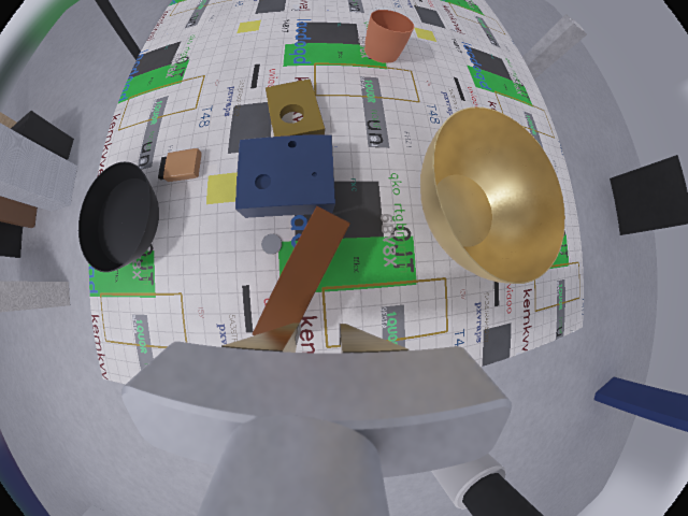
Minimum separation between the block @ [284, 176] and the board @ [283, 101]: 1 cm
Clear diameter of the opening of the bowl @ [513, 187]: 15 cm
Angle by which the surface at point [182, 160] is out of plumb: 90°
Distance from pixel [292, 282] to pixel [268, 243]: 6 cm
